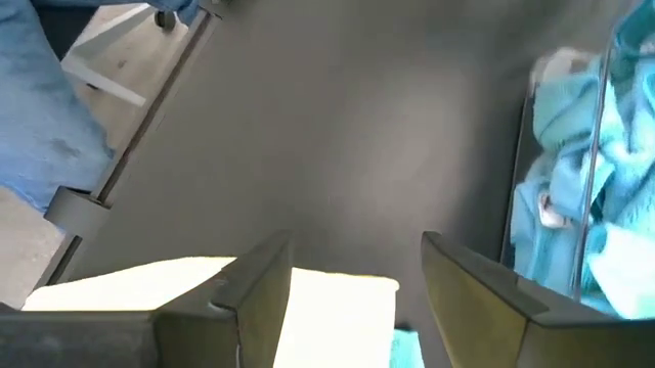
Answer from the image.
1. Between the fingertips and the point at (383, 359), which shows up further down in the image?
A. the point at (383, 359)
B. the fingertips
A
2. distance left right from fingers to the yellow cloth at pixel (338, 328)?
Left by 0.4 centimeters.
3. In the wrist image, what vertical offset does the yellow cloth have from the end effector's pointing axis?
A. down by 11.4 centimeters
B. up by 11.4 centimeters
A
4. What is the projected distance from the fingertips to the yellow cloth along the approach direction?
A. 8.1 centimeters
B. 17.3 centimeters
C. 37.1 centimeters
A
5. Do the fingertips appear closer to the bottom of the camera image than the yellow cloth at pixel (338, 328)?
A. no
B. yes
A
